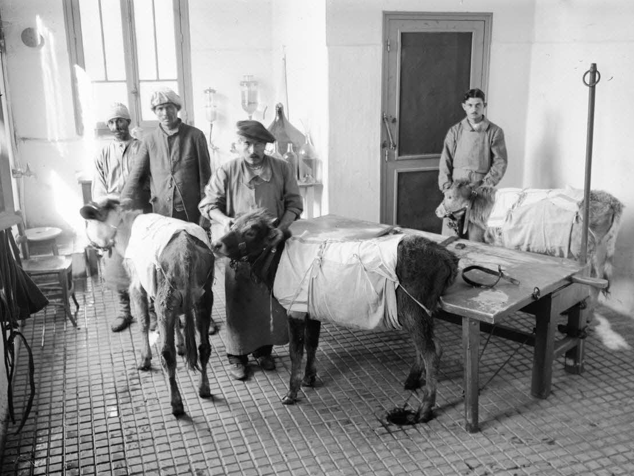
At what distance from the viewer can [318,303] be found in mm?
4358

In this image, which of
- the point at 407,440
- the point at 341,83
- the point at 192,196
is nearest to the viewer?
the point at 407,440

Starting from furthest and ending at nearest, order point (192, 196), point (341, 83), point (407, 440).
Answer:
point (341, 83) → point (192, 196) → point (407, 440)

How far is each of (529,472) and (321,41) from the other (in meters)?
4.83

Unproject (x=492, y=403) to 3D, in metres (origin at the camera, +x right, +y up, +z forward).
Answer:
(1.35, -1.27, 4.69)

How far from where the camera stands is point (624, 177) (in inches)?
239

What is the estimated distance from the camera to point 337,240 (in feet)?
14.6

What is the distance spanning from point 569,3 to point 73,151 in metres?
5.19

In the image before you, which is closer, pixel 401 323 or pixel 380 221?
pixel 401 323

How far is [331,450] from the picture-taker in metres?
4.13

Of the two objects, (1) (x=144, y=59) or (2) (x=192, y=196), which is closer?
(1) (x=144, y=59)

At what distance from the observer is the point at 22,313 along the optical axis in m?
4.00

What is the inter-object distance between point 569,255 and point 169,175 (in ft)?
12.0

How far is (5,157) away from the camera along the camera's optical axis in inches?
135

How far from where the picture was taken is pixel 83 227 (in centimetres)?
474

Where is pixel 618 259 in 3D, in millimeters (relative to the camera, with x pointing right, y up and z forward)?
(3119, -220, 6294)

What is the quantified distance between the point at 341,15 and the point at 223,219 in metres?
2.87

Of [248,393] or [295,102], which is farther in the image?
[295,102]

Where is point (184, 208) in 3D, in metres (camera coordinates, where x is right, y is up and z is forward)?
(-1.18, 0.26, 5.51)

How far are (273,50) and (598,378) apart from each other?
443 centimetres

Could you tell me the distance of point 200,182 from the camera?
5560mm

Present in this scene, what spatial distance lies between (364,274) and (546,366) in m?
1.69

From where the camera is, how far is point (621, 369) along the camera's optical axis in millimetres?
5153
